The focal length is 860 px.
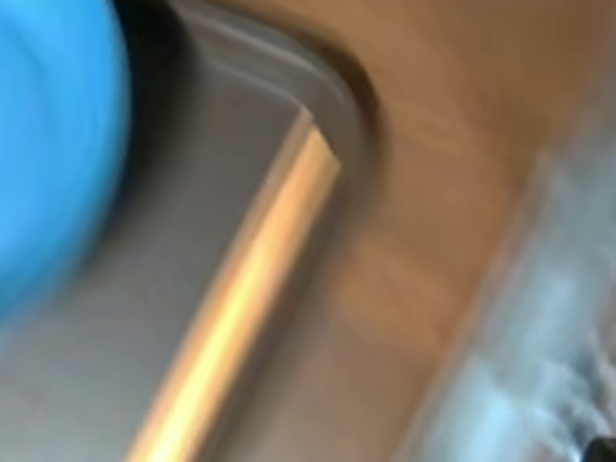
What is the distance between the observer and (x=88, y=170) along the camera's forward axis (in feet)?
1.06

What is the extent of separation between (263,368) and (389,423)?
50 mm

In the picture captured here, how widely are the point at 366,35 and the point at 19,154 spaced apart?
14.7 centimetres

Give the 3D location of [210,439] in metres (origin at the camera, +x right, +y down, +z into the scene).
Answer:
(-0.038, 0.079, 0.326)

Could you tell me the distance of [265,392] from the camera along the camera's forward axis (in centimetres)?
33.1

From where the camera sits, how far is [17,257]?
1.061 ft

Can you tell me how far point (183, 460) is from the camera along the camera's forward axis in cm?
32.3

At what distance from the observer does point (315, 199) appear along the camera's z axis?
1.092ft

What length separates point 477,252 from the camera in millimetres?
334

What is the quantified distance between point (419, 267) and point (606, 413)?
7.8cm

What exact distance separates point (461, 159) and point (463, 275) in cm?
4.4

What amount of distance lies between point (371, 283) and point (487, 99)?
8.2 cm

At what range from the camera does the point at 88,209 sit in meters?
0.30

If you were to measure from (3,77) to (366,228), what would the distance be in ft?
0.53

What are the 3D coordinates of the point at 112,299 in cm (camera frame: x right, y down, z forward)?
(-7.8, 2.7, 33.6)

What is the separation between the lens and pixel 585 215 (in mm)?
323

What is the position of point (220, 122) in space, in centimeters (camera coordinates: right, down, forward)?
(-3.6, -4.3, 34.1)

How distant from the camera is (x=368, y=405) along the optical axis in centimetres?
32.9
